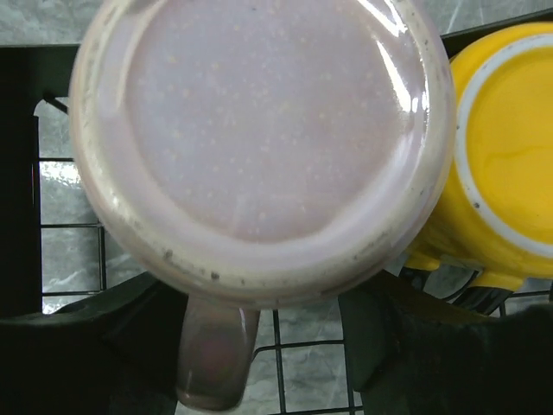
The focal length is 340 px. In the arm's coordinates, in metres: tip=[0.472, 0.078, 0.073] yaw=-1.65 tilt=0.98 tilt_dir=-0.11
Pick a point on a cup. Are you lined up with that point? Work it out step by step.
Cup: at (262, 143)
Spot straight below the gripper: (271, 248)
Gap right in the image ≈ -0.001 m
Gap up in the image ≈ 0.023 m
Image right, in the arm's axes = (cos(yaw), sin(yaw)) = (cos(-1.65), sin(-1.65)) = (-0.079, -0.997)
Image up, in the arm's axes = (-sin(yaw), cos(yaw)) = (0.997, -0.079)
Move = gap right · image right + gap up · image up = -0.001 · (-0.079, -0.997) + 0.023 · (0.997, -0.079) = (0.023, -0.001) m
New position = tip + move = (0.472, 0.078) + (0.023, -0.001) = (0.495, 0.077) m
Length of the move = √(0.023² + (-0.001)²) = 0.023 m
Lined up (within 0.02 m)? 0.023 ≥ 0.02, so no
